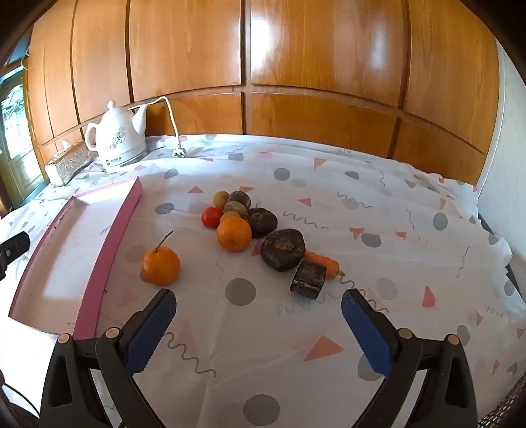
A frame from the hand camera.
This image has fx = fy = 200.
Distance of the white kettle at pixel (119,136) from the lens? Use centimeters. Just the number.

38.3

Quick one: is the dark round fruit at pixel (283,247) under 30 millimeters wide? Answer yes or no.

No

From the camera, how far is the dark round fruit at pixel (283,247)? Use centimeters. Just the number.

20.8

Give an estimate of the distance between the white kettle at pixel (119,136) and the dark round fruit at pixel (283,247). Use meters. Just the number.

0.488

